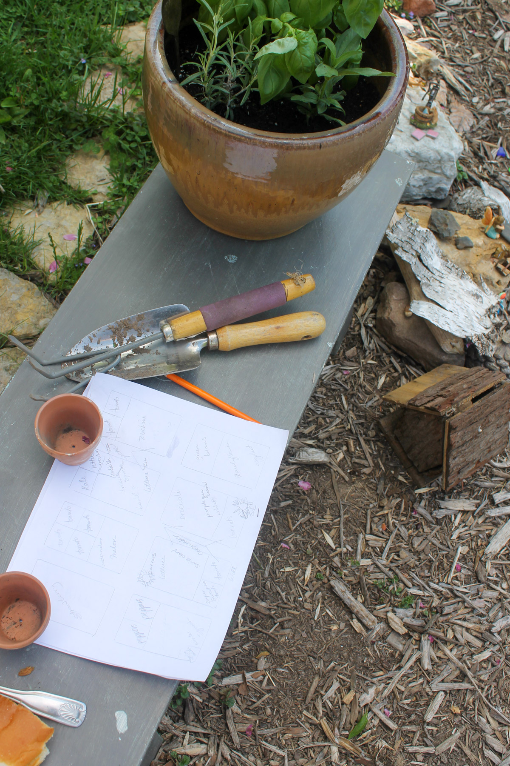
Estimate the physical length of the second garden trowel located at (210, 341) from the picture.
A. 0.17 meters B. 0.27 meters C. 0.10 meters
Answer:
B
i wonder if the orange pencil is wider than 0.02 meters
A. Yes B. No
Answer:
B
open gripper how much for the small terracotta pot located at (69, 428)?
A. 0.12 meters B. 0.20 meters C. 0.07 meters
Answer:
C
